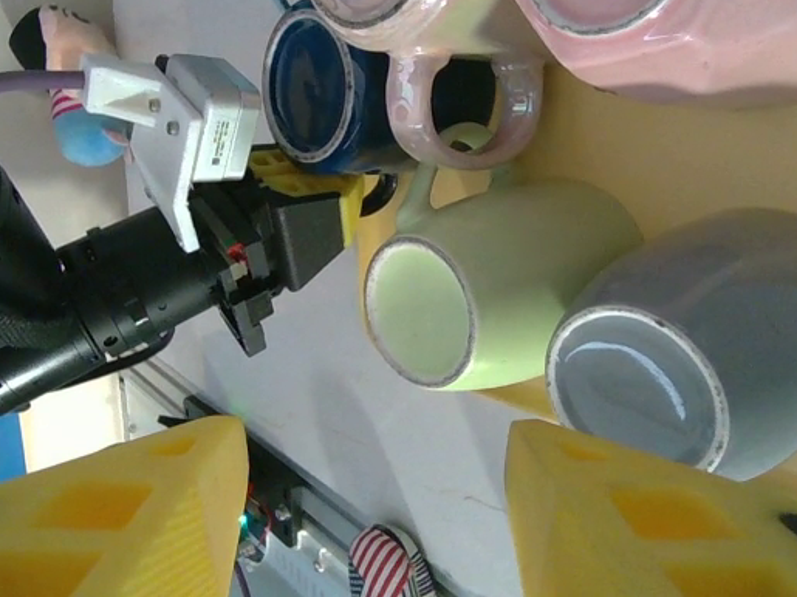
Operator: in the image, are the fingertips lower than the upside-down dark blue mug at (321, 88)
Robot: yes
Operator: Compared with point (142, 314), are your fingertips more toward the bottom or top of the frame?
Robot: bottom
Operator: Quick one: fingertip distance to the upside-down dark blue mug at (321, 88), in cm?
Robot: roughly 21.0 centimetres
